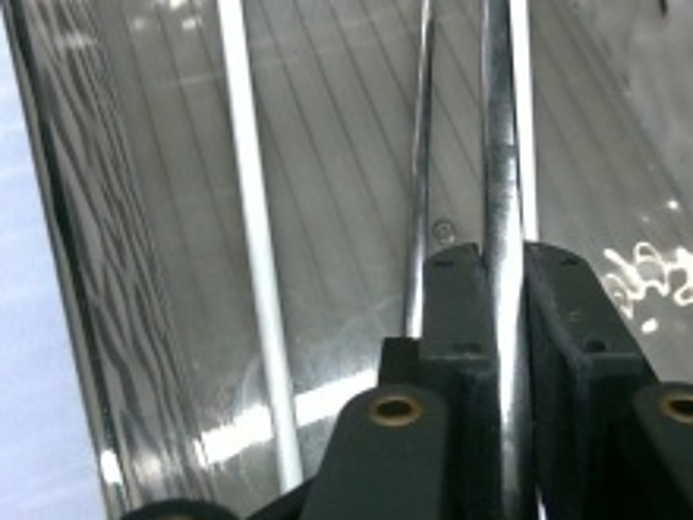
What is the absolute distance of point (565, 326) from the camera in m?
0.081

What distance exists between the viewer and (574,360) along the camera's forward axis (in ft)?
0.243

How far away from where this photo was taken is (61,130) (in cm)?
12.4

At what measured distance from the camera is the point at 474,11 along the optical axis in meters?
0.219

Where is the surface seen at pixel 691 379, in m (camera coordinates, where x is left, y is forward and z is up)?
(-0.091, 0.170, -0.032)

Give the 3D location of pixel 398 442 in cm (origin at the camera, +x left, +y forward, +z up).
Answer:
(-0.5, 6.7, -1.8)

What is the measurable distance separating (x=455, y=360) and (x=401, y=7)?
170 mm

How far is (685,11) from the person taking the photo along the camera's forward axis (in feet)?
0.556

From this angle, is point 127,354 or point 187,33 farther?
point 187,33

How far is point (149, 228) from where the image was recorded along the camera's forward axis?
0.188 m

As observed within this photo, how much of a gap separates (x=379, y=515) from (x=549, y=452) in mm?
32

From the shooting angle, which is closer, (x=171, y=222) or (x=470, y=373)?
(x=470, y=373)

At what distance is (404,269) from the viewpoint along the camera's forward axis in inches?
7.23

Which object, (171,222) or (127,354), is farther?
(171,222)

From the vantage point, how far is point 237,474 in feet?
0.532

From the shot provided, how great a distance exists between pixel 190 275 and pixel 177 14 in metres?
0.088

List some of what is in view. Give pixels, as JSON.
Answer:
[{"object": "thin metal rod", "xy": [496, 96]}]

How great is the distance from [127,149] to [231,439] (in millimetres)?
86
